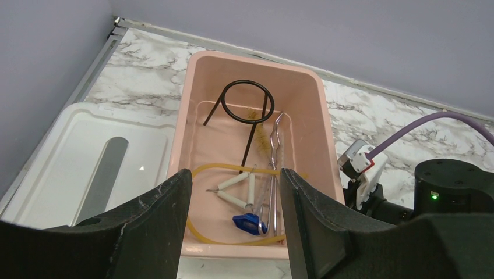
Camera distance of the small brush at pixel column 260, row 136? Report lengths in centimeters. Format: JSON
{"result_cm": 46}

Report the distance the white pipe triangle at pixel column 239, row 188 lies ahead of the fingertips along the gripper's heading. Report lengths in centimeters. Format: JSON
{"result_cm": 14}

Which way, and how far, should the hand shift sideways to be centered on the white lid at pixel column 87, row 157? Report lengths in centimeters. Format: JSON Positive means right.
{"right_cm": -25}

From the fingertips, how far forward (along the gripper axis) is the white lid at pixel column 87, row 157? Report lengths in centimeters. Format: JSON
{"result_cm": 16}

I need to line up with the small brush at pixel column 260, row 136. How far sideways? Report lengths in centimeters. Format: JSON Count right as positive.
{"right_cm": 3}

